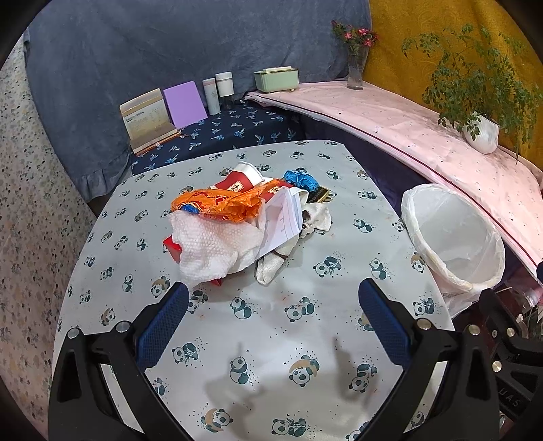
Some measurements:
- depth of the spot at (369,356)
Use cm.
- 17.8cm
- The spot at (371,129) is how far from the spot at (254,42)? Use cm.
- 76.5cm
- So how far away from us is the spot at (363,70) in this picture? Use cm.
- 93.3cm
- how far away is the spot at (363,70) from the spot at (115,319)
Use cm.
- 149.9cm
- The spot at (302,240) — depth? Use cm.
- 30.3cm
